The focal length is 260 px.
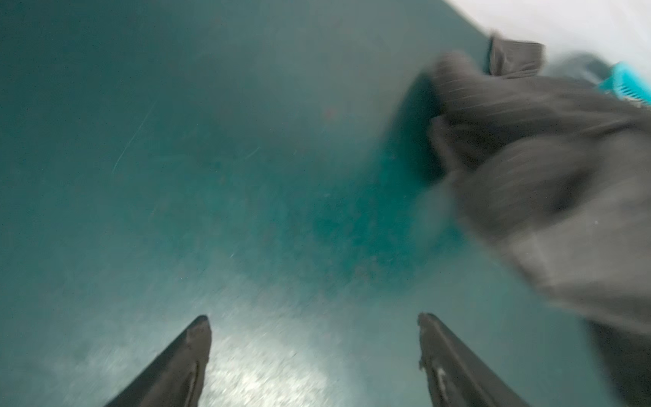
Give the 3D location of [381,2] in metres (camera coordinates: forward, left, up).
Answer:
(0.373, -0.084, 0.284)

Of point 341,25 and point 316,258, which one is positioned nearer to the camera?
point 316,258

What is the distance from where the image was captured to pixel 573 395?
0.452 meters

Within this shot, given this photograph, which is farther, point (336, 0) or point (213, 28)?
point (336, 0)

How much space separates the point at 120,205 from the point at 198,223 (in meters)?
0.066

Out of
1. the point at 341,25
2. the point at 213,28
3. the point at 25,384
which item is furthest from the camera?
the point at 341,25

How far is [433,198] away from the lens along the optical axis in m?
0.371

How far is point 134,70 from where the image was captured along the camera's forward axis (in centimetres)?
23.3

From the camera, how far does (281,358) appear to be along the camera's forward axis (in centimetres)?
26.7

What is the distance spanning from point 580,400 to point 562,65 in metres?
0.560

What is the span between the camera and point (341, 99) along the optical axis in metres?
0.325

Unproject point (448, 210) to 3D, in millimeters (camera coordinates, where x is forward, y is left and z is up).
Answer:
(380, -178, -9)

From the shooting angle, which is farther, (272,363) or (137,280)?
(272,363)

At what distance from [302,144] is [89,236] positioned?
0.215m

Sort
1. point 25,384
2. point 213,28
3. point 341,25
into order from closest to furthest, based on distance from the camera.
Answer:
point 25,384 → point 213,28 → point 341,25

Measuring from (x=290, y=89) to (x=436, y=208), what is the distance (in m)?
0.251

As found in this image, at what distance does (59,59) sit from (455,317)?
0.516 meters

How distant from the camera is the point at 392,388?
316mm

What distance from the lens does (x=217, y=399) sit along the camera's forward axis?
240mm

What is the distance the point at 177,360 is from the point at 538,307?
548 mm

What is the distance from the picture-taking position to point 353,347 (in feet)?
0.985

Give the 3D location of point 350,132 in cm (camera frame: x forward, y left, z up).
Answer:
(32.5, -3.2, 8.5)

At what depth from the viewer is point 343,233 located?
0.309 m
